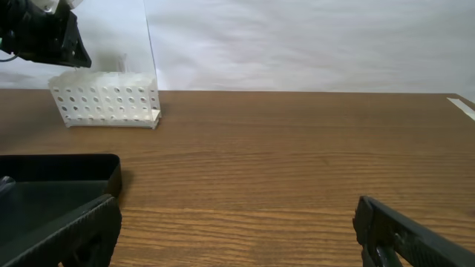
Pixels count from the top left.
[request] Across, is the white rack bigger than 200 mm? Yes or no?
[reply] no
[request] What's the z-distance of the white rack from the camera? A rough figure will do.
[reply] 443 mm
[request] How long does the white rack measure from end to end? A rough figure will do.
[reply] 188 mm
